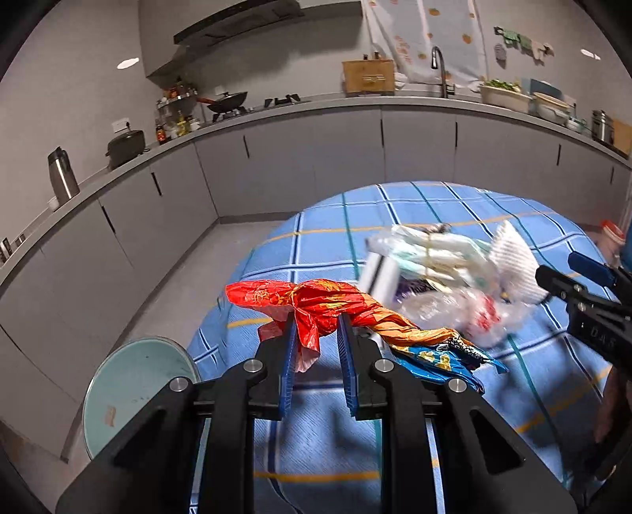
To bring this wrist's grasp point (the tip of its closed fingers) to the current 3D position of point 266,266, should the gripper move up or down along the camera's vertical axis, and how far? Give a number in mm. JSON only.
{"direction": "up", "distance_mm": 26}

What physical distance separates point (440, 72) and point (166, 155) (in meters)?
1.981

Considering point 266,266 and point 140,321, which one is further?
point 140,321

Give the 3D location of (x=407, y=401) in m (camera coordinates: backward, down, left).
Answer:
(-0.060, 0.042, -0.027)

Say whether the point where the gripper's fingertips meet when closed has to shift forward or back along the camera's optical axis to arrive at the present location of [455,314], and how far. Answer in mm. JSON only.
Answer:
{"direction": "forward", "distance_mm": 44}

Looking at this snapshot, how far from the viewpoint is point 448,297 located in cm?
17.8

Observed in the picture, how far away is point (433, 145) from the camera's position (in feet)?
3.795

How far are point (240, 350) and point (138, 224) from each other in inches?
49.54

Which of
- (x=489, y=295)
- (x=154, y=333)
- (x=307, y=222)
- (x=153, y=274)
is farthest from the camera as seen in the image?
(x=153, y=274)

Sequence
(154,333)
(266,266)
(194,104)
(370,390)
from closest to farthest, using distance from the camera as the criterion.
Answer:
(370,390)
(266,266)
(154,333)
(194,104)

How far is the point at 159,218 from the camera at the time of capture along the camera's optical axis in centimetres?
122.1

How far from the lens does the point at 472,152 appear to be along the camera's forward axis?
1106 millimetres

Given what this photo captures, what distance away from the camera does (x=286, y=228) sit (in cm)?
39.8

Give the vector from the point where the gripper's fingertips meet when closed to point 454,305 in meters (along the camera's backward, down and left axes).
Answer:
(-0.046, 0.002, -0.115)

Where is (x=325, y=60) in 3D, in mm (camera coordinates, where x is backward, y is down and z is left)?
(-1375, -1494, -66)

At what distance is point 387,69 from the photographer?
125.6 centimetres

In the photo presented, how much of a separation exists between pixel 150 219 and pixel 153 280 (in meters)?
0.356

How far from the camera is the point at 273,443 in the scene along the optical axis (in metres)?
0.142

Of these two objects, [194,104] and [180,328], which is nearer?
[180,328]

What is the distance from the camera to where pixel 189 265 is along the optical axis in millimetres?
1476

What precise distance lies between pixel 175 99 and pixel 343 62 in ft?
4.624

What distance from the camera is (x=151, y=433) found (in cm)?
4.4

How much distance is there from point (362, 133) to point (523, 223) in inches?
43.76

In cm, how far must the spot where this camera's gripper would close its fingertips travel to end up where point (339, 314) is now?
1.9

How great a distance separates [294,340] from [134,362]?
1.095 ft

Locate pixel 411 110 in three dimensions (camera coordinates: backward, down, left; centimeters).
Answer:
(-106.2, -80.3, -51.2)

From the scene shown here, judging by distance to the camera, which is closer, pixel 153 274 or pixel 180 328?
pixel 180 328
